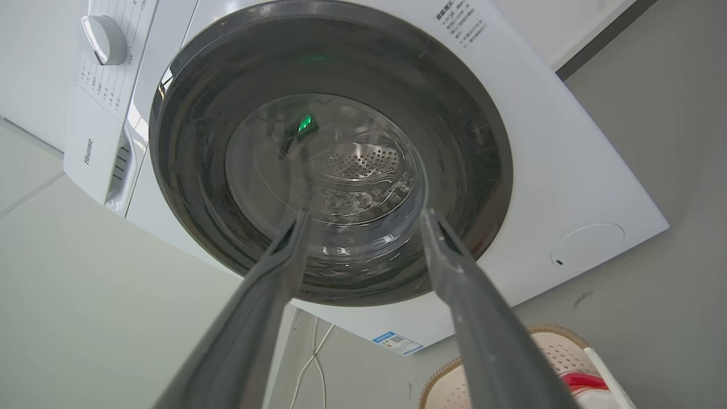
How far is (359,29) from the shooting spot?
0.855 feet

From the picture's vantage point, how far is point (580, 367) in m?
0.387

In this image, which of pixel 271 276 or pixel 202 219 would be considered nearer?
pixel 271 276

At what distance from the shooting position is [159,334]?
3.762 ft

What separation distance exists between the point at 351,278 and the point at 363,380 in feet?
1.804

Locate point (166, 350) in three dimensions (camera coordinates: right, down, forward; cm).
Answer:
(-81.0, 62.8, 112.6)

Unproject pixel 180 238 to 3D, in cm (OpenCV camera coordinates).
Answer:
(-32.8, 6.9, 50.1)

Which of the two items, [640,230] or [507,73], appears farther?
[640,230]

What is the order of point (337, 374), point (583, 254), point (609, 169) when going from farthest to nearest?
1. point (337, 374)
2. point (583, 254)
3. point (609, 169)

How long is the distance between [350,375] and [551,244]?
30.74 inches

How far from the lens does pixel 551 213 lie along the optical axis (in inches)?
16.86

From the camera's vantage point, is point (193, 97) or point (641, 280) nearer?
point (193, 97)

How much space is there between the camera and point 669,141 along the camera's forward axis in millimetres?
509

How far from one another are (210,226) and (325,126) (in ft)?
0.828

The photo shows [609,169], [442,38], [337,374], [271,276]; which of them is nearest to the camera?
[271,276]

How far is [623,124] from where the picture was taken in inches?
23.93

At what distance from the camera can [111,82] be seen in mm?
370

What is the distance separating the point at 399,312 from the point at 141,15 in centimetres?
64.9

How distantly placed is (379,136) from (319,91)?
0.339 ft

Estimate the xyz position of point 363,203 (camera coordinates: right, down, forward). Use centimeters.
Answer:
(0.5, 0.4, 48.6)

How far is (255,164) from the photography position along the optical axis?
432mm

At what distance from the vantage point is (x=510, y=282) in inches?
20.88

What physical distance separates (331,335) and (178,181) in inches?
39.28
